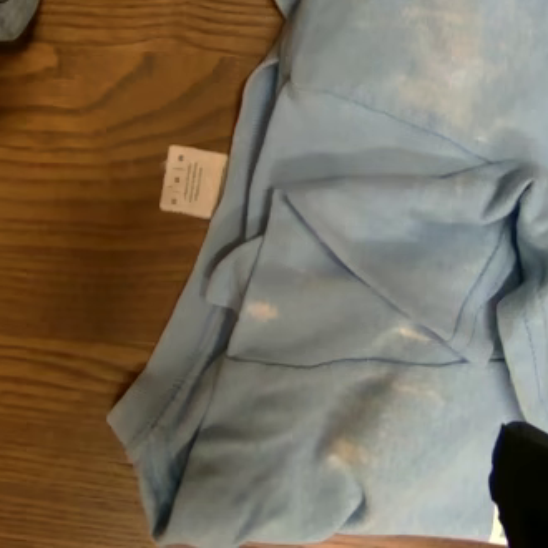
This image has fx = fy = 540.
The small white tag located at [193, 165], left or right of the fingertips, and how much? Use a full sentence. Compared with the fingertips, the small white tag located at [193, 165] sits off to the side by 0.7 inches left.
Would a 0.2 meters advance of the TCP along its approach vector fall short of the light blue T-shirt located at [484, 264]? No.
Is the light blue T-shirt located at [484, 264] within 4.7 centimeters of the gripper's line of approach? No.
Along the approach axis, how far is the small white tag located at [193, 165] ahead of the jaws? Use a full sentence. Along where the gripper points, the separation between its tips and the small white tag located at [193, 165] is 5.5 inches.
